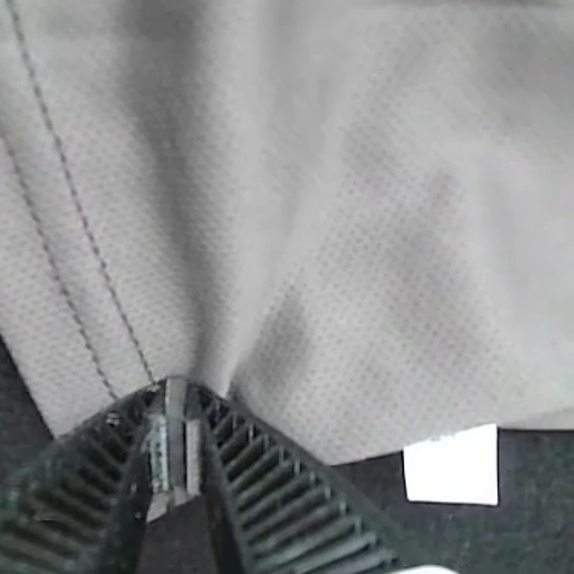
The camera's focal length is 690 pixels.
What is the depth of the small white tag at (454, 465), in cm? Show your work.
Actual span ≈ 2.5 cm
Endpoints: (403, 465), (498, 465)
Apparent span = 498 − 403 = 95 px
Distance from the camera = focal length × actual span / apparent span = 690 × 2.5 / 95 = 18.2 cm
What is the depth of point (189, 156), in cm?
14.6
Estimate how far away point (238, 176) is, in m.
0.15
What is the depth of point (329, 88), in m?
0.15
